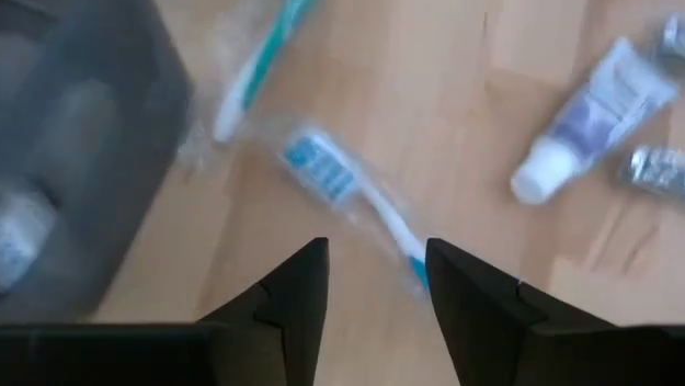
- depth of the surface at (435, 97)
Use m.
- 0.159 meters
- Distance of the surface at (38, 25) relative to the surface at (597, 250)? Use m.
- 0.256 meters
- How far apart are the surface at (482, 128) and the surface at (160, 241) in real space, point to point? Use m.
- 0.144 meters
